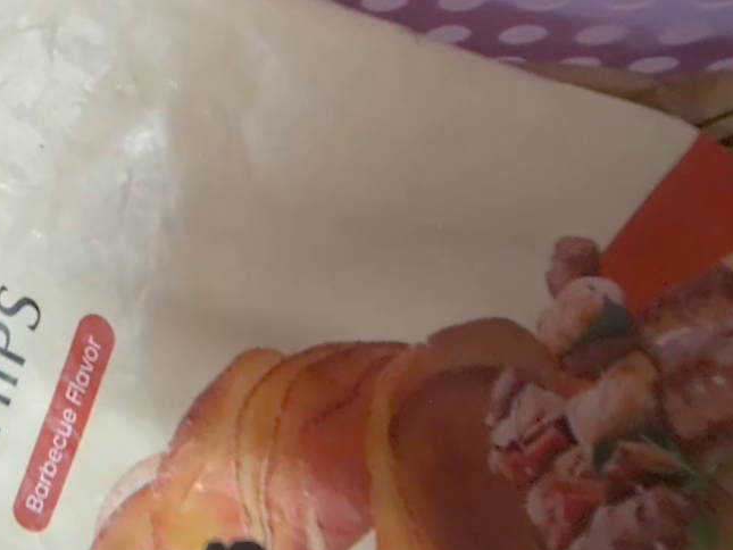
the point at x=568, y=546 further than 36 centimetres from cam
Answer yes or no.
No
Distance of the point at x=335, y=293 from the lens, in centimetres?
About 15.7 centimetres
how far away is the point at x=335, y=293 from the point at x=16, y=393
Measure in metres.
About 0.065 metres
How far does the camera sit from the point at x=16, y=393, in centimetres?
About 14.4 centimetres
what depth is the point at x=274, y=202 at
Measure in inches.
About 6.0 inches
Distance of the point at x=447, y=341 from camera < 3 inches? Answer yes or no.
No
